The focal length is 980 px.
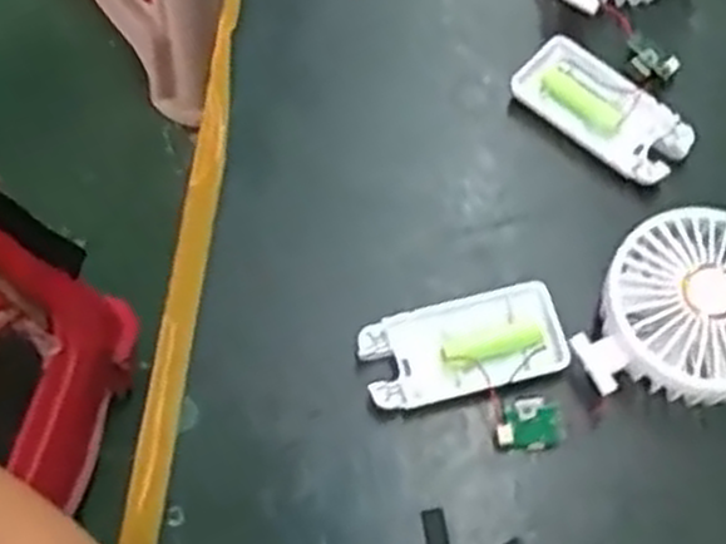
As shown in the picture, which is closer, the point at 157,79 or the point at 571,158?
the point at 571,158

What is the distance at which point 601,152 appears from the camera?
0.52 m

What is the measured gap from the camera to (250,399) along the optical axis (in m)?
0.47

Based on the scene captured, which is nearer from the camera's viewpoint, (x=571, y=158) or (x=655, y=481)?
(x=655, y=481)

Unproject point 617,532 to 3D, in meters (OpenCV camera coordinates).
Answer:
(0.114, 0.116, 0.435)

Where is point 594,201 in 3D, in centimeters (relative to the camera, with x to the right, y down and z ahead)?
(12.2, -3.7, 51.4)

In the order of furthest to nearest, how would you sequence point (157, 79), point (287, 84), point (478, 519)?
point (157, 79) → point (287, 84) → point (478, 519)

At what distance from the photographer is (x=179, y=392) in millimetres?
466

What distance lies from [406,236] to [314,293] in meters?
0.06

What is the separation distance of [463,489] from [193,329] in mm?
152

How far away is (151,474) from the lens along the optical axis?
0.45 metres

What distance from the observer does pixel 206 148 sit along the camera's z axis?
52.0 centimetres

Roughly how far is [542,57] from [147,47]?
829mm

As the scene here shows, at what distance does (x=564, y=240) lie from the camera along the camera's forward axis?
50.6 centimetres

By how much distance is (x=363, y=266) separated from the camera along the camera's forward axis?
50.3 centimetres

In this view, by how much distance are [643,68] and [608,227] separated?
9.5cm

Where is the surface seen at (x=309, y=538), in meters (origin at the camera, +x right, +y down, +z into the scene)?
(-0.024, 0.119, 0.440)

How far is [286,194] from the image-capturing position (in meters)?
0.52

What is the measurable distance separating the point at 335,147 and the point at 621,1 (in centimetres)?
18.0

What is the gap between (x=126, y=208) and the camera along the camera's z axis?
1.35m

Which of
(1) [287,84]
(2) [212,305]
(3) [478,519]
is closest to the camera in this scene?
(3) [478,519]

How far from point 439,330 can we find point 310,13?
20.6 cm

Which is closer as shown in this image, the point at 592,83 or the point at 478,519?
the point at 478,519
